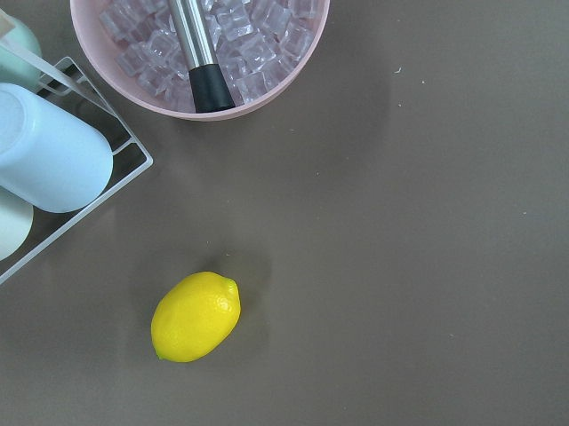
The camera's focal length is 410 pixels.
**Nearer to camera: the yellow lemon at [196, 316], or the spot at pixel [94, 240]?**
yellow lemon at [196, 316]

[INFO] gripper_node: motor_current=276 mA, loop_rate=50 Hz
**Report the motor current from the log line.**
276 mA

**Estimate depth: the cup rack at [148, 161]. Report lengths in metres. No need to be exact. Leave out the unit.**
0.39

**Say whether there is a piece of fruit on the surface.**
Yes, there is a piece of fruit on the surface.

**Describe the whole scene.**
A grey surface is seen from above, with a lemon lying on it toward the lower left. At the top is a pink bowl of clear, ice-like cubes with a metal and black handled tool in it. On the left, a rack holds several pastel cups, and the right side is mostly empty apart from a few tiny specks.

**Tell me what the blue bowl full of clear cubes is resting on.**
The bowl is pink; it's on a grey surface.

